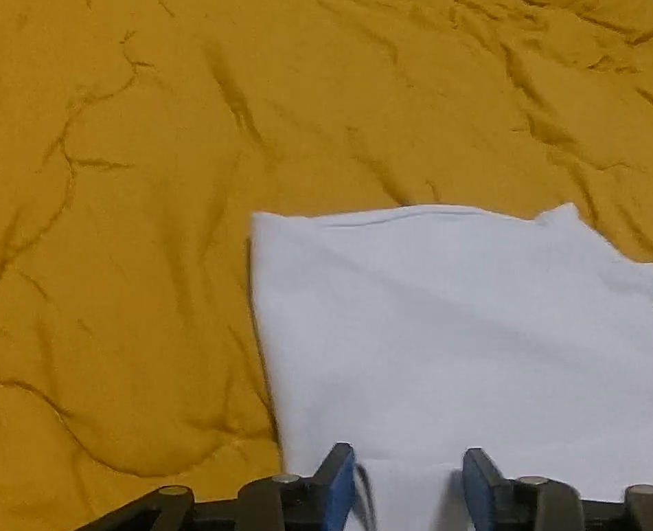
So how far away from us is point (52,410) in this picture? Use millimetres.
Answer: Roughly 149 millimetres from the viewpoint.
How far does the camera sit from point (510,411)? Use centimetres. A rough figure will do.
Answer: About 19 centimetres.
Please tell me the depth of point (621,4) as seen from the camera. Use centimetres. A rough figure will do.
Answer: 96 centimetres or so.
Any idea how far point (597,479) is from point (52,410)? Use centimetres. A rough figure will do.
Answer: Around 20 centimetres.
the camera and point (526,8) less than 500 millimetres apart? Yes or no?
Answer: No
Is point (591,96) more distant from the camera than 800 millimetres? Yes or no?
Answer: No
